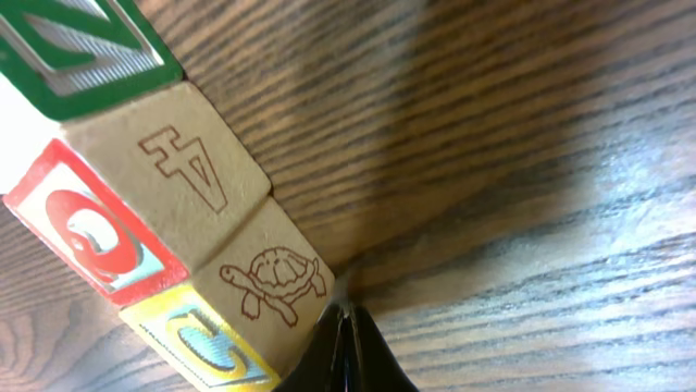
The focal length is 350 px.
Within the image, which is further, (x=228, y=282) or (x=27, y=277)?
(x=27, y=277)

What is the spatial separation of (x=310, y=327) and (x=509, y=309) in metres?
0.05

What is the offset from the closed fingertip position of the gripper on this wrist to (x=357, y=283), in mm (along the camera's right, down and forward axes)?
(3, -11, -1)

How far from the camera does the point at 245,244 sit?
7.4 centimetres

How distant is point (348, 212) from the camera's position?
0.08 metres

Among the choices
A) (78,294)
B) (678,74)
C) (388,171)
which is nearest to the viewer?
(678,74)

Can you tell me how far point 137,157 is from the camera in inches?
2.39

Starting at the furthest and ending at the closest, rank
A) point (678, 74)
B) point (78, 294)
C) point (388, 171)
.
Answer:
point (78, 294)
point (388, 171)
point (678, 74)

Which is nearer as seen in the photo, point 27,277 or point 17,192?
point 17,192

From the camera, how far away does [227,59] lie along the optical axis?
2.84 inches

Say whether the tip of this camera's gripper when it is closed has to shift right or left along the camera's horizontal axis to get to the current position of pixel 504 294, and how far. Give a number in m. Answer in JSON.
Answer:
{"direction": "right", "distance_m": 0.037}

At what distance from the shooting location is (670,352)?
0.249 feet

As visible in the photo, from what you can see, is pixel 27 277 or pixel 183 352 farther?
pixel 27 277

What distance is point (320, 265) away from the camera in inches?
3.54

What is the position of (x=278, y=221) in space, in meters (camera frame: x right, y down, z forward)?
(-0.016, 0.006, 0.084)

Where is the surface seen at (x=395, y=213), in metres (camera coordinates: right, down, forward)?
(0.011, 0.004, 0.079)

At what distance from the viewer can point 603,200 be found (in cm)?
6.4

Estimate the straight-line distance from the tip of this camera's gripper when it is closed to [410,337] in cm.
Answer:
2.0

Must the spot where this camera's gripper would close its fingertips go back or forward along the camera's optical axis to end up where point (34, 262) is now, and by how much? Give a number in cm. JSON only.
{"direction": "forward", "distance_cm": 5.1}

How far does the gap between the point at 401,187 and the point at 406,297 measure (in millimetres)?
33

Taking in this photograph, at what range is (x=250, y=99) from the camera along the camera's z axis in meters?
0.07

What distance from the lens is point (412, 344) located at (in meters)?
0.10

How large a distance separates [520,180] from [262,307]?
5.7 cm

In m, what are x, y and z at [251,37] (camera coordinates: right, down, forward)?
(-0.018, -0.030, 0.068)

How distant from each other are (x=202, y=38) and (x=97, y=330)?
0.16m

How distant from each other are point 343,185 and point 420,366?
0.06 meters

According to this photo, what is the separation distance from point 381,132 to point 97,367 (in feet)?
0.69
